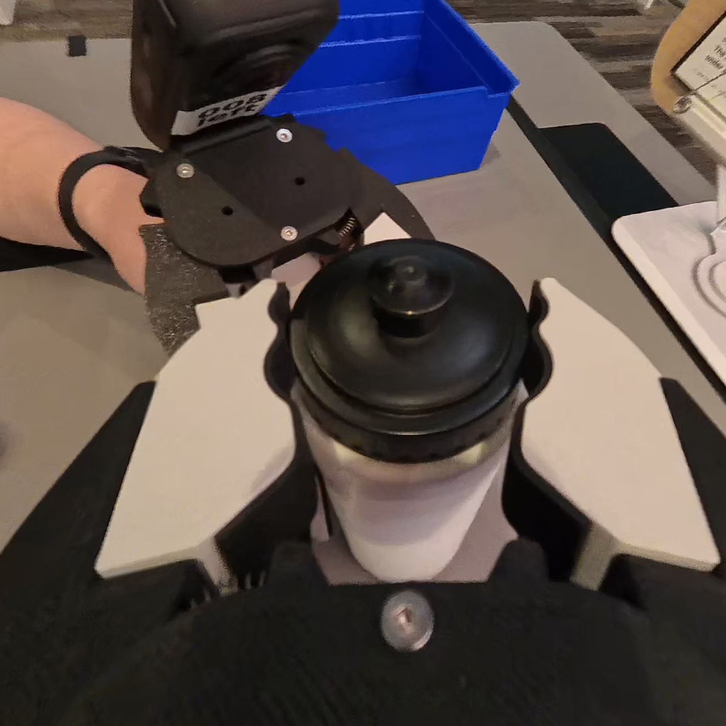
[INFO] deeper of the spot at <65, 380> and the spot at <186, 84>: spot at <65, 380>
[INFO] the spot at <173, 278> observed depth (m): 0.163
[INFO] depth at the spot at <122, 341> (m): 0.354
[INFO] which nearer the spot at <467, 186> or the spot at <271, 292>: spot at <271, 292>
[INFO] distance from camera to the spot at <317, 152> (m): 0.179
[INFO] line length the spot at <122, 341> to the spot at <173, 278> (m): 0.220
